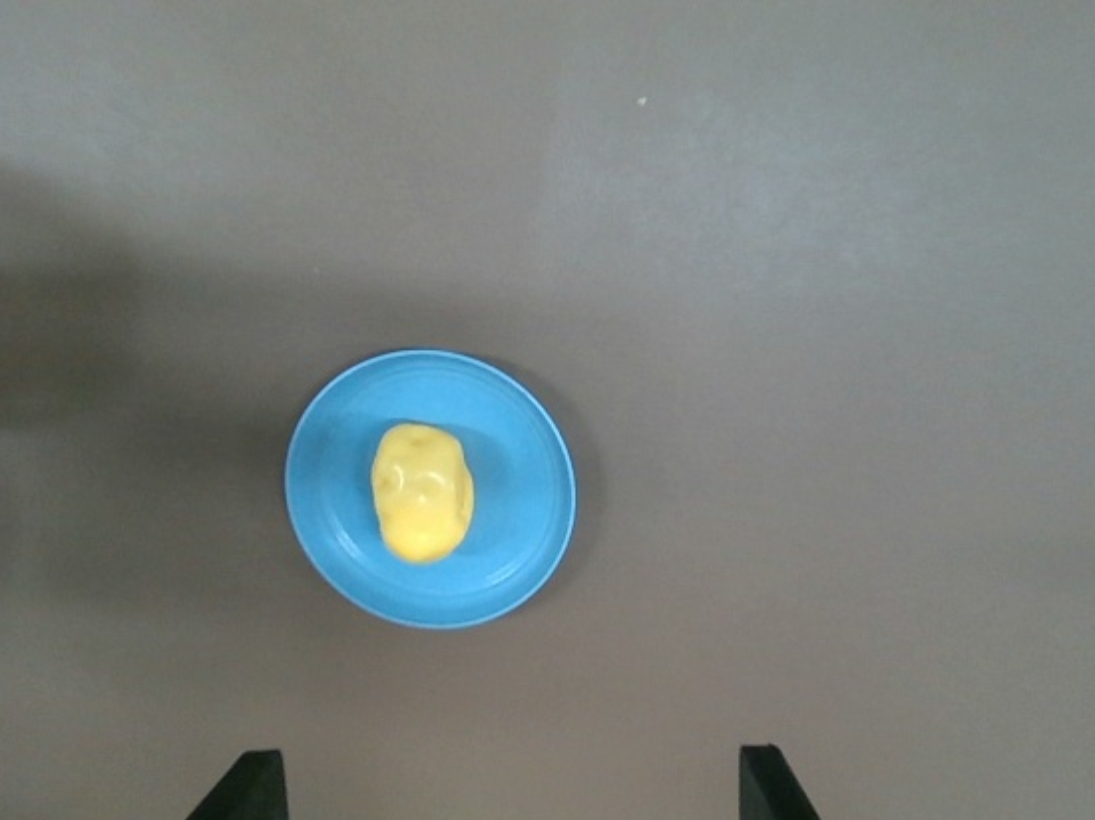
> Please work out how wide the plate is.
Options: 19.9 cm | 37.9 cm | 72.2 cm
19.9 cm
